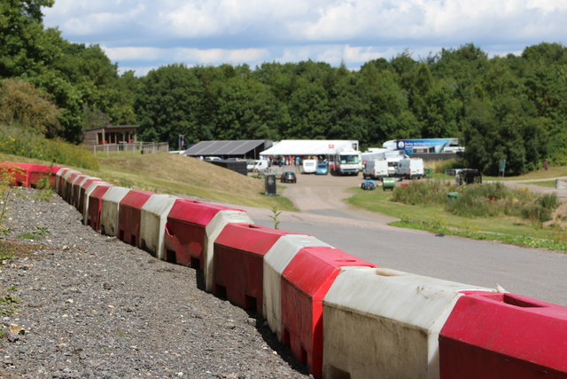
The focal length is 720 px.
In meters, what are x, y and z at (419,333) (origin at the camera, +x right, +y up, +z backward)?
(0.92, -0.98, -4.89)

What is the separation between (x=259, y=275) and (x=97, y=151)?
5540 cm

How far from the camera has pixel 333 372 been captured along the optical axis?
6.06 meters

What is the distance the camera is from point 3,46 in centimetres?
5491

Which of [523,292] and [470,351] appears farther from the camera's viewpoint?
[523,292]

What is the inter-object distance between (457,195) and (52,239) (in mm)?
33763

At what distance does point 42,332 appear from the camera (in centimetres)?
672

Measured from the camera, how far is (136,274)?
1055 centimetres

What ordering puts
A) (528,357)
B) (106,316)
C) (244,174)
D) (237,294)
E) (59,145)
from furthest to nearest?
1. (244,174)
2. (59,145)
3. (237,294)
4. (106,316)
5. (528,357)

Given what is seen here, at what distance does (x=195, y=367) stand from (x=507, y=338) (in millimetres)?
3051

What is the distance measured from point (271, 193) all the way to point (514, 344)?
2006 inches

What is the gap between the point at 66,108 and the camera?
57.9 metres

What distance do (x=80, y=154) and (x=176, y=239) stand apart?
3014cm

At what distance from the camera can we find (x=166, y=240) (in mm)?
12031

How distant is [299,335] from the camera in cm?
682

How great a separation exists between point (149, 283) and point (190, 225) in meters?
1.57

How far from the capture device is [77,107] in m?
59.1

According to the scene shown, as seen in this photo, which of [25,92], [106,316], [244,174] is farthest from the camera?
[244,174]

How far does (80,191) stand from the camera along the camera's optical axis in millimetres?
18641

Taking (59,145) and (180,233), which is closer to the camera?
(180,233)

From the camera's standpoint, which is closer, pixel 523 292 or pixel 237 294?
pixel 237 294

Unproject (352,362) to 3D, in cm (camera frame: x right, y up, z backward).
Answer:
(55, -138, -575)

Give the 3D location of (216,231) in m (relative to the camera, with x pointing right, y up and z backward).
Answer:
(-0.95, -0.59, -10.19)
